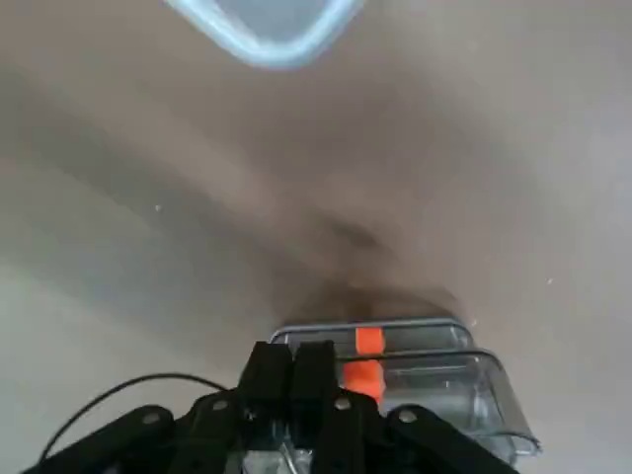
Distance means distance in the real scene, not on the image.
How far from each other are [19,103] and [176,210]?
3.37 inches

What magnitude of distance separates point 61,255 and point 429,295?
0.743ft

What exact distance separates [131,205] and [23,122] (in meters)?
0.06

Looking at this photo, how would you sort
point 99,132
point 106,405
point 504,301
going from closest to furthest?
point 99,132 → point 504,301 → point 106,405

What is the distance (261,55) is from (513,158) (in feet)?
0.41

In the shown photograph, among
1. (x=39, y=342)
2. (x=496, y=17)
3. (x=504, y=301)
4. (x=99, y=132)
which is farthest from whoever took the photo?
(x=39, y=342)

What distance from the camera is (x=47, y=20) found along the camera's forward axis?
6.25 inches

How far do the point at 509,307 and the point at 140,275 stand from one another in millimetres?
230

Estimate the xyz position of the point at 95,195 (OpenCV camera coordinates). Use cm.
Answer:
(-12.2, -2.5, 20.6)

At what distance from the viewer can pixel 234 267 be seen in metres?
0.23

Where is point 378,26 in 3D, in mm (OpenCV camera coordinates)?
(24, -86, 152)

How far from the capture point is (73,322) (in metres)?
0.27

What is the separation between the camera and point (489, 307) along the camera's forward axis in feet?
0.77

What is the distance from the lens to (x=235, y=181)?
0.20 metres

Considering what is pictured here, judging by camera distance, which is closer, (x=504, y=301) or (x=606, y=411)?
(x=504, y=301)

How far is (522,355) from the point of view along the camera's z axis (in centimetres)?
25.9

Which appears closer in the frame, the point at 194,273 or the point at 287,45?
the point at 287,45

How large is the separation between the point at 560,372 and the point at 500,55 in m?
0.22

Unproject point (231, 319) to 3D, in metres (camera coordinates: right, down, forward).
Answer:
(-0.059, 0.053, 0.256)

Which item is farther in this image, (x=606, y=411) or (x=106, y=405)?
(x=106, y=405)

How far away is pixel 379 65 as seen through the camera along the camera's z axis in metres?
0.16

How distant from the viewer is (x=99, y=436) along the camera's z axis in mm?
91

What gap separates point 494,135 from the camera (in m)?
0.17
